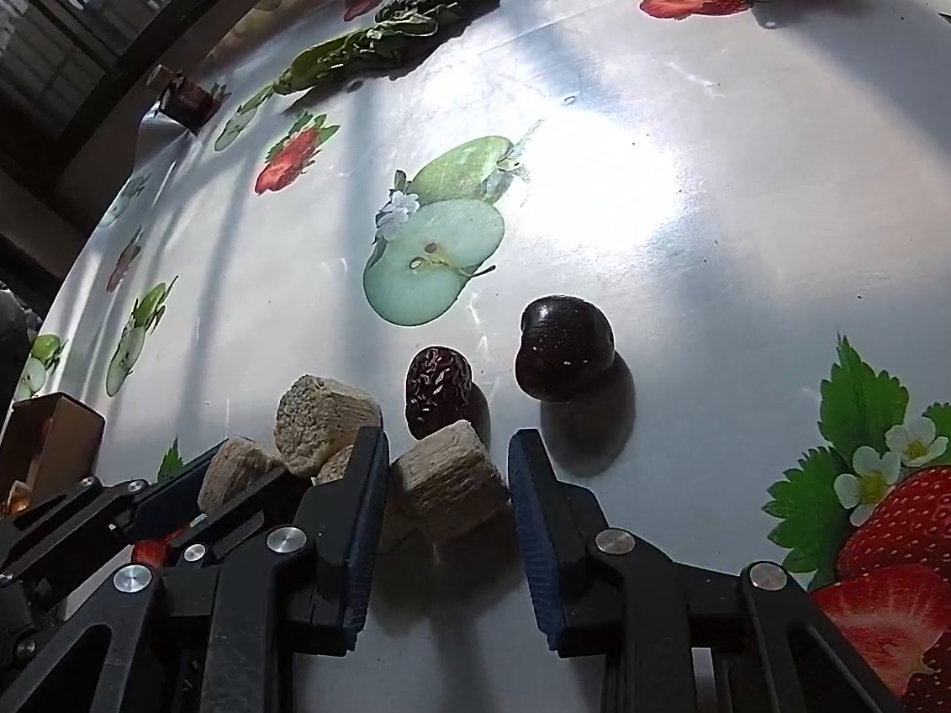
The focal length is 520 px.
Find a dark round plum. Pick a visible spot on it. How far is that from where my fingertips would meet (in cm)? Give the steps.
Where the fingertips would meet: at (447, 450), depth ≈ 12.9 cm
Dark round plum: at (565, 355), depth ≈ 11.7 cm
Ahead = object depth - fingertip depth = 11.7 - 12.9 = -1.2 cm
Right of the fingertips ≈ 2.7 cm
Down from the fingertips ≈ -2.5 cm
Distance = √(ahead² + right² + down²) = √((-1.2)² + 2.7² + (-2.5)²) = 3.9 cm
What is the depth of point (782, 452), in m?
0.092
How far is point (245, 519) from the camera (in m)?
0.137
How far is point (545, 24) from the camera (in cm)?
24.1
